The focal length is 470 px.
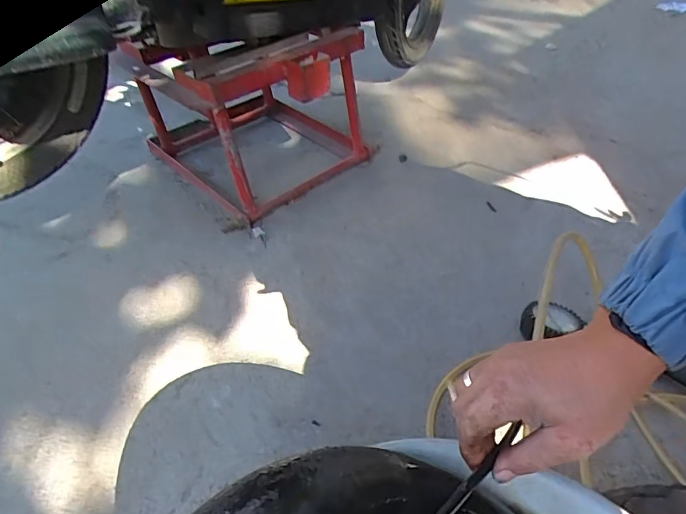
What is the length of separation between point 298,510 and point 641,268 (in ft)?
0.86

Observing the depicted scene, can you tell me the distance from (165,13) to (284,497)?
2.076ft

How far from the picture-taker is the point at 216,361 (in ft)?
2.02

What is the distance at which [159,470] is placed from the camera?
51.2cm

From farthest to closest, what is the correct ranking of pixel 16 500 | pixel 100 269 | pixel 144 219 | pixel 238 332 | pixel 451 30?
pixel 451 30 > pixel 144 219 > pixel 100 269 > pixel 238 332 > pixel 16 500

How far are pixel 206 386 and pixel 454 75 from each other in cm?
102.3

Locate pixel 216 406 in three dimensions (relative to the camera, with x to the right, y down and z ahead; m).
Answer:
(-0.151, 0.179, 0.564)

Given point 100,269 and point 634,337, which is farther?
point 100,269

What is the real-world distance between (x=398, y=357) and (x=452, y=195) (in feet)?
1.23

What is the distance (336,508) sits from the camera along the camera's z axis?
0.27 meters

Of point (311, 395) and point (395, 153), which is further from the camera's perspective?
point (395, 153)

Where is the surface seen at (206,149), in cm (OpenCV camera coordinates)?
(-29.0, -23.0, 100.6)

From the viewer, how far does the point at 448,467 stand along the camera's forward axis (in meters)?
0.37

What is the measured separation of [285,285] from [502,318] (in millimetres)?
318

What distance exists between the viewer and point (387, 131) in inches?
40.91

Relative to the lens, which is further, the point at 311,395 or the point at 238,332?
the point at 238,332

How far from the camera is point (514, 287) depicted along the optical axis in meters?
0.71

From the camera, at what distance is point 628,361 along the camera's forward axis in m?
0.30

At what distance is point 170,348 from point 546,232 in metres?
0.61

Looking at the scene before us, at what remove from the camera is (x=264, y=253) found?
773mm

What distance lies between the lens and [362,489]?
0.29 m

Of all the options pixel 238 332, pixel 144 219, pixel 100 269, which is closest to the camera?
pixel 238 332

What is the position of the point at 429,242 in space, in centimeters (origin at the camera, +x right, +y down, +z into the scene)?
(14.3, -2.5, 78.3)
